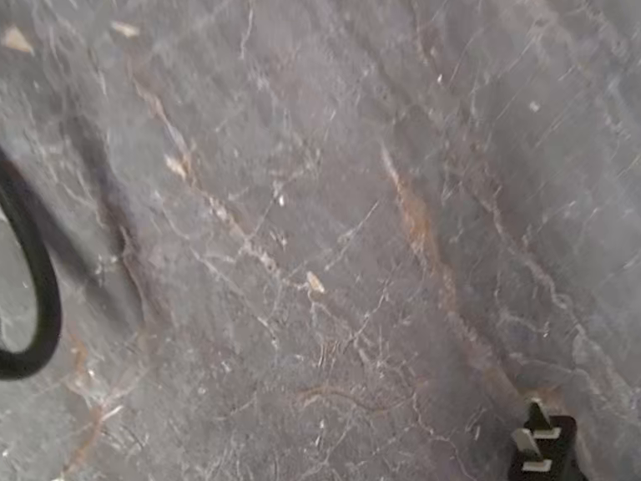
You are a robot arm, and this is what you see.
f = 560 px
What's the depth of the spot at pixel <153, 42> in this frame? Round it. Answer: 16 centimetres
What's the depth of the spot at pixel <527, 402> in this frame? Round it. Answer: 19 centimetres
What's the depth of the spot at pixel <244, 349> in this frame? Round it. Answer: 16 centimetres
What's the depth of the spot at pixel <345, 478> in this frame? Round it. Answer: 16 centimetres
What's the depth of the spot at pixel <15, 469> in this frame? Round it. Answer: 13 centimetres
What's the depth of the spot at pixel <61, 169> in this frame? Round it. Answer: 15 centimetres
